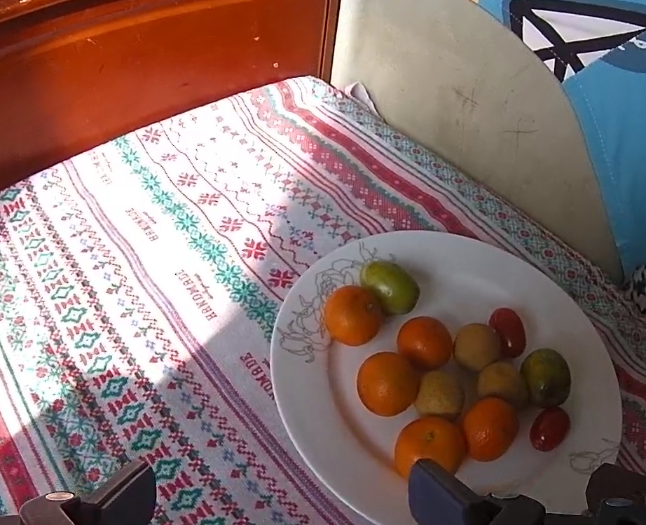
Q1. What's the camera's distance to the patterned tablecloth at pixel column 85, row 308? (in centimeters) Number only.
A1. 27.4

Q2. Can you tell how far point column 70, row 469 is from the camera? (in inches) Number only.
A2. 8.4

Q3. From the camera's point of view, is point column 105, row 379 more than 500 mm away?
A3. No.

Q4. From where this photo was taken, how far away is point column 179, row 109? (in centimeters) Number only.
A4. 40.0

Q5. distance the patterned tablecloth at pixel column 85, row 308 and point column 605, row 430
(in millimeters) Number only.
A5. 299

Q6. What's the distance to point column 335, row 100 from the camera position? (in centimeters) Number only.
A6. 45.3

